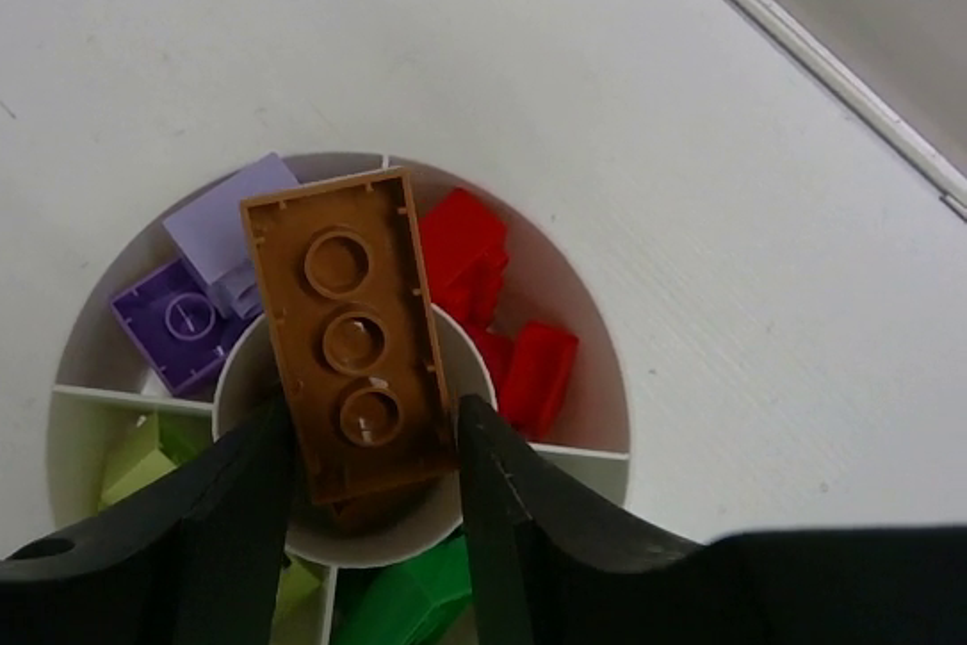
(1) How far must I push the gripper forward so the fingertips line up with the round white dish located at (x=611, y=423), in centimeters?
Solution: 1.9 cm
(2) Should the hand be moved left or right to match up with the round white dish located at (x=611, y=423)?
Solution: Right
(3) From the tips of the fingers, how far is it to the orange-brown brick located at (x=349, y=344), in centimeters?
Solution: 1.9 cm
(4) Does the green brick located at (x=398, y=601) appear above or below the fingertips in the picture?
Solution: Below
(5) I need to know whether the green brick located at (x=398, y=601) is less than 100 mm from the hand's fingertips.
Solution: Yes
